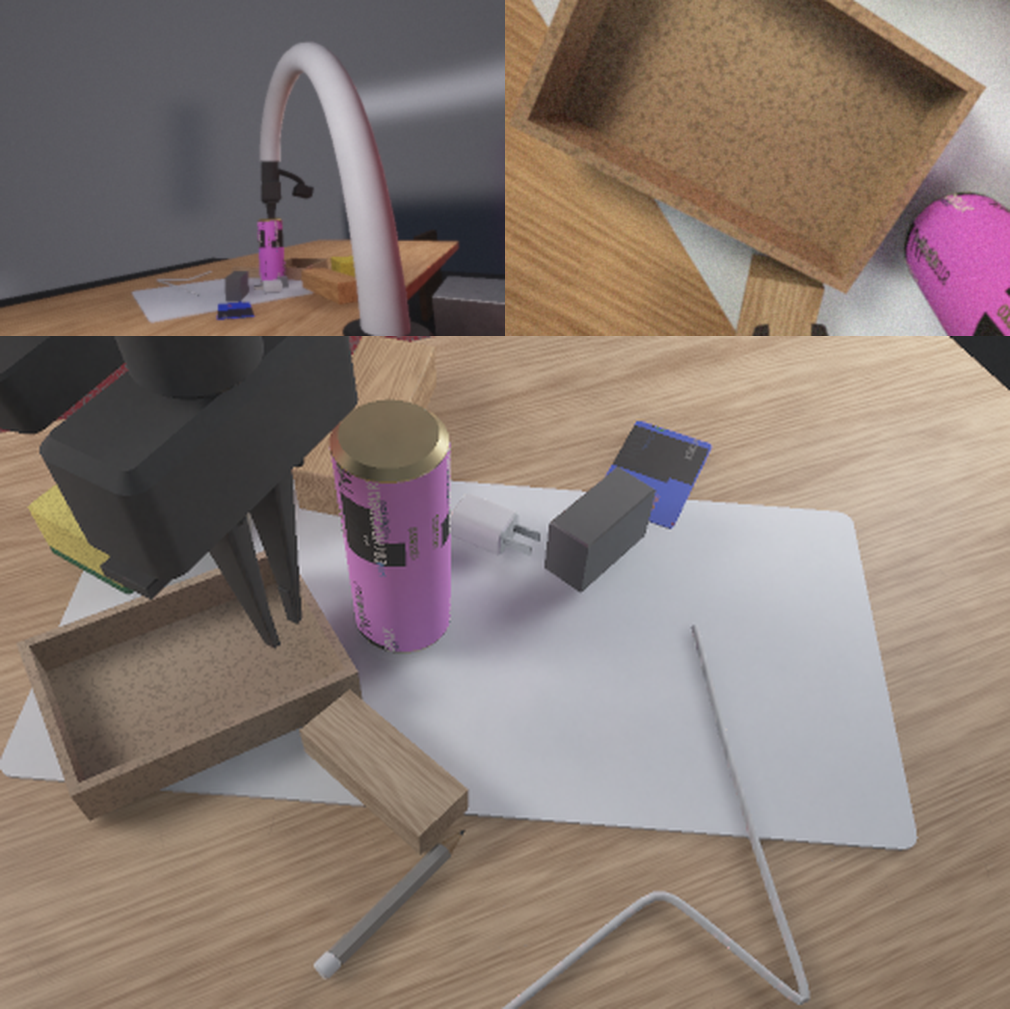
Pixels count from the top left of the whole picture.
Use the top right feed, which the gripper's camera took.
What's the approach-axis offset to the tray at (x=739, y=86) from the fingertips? 6.9 centimetres
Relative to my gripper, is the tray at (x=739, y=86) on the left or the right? Left
